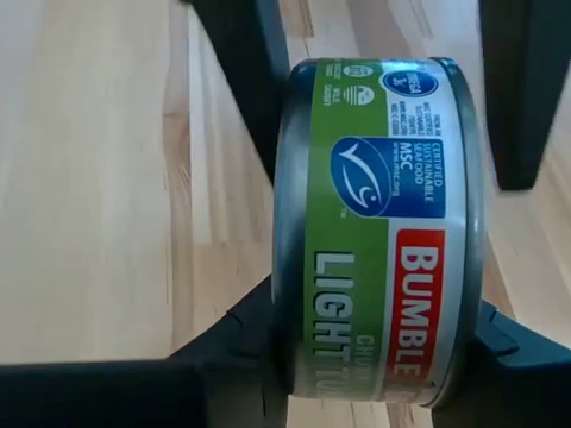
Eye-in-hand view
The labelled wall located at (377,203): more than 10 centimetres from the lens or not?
no
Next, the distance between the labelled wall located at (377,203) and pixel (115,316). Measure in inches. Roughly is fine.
Roughly 6 inches in a straight line.
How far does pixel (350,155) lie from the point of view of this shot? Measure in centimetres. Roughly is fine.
Looks like 6 centimetres.
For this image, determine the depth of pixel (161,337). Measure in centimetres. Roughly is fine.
Roughly 19 centimetres.
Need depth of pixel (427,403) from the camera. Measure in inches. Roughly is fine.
It's roughly 3 inches from the lens.
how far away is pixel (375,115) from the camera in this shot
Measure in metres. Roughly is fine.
Pixel (375,115) sits about 0.07 metres away.
